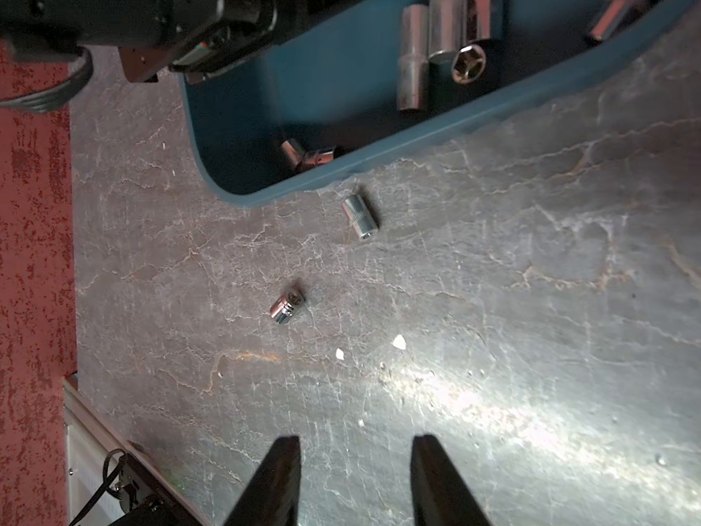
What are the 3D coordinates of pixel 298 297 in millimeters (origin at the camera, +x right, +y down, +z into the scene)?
(-38, 23, 271)

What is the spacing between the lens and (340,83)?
0.23m

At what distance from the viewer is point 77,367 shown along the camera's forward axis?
55.2cm

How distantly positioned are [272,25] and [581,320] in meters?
0.17

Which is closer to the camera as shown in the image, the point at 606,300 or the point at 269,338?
the point at 606,300

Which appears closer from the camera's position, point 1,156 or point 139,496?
point 139,496

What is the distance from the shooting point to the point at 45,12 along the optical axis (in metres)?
0.10

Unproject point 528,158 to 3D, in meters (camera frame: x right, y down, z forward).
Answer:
(0.085, -0.047, 0.176)

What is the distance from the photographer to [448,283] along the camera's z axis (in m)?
0.21

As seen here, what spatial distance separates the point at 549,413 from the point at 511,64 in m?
0.16

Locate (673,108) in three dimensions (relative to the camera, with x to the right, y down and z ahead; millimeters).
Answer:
(128, -57, 145)

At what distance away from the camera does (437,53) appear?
0.18m

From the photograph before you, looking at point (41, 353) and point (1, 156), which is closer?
point (1, 156)

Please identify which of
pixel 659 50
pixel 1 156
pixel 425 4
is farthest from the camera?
pixel 1 156

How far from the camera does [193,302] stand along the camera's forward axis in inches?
13.99

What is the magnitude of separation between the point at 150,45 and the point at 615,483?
25.8cm

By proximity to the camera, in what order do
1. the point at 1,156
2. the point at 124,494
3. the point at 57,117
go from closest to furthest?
the point at 124,494
the point at 1,156
the point at 57,117

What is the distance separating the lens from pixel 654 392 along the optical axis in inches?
6.28

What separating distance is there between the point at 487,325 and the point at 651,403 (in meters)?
0.07

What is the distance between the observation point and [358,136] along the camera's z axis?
224mm

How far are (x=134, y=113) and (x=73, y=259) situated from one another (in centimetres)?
25.5

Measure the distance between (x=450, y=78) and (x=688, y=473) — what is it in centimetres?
19.4

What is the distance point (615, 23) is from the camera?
138 millimetres
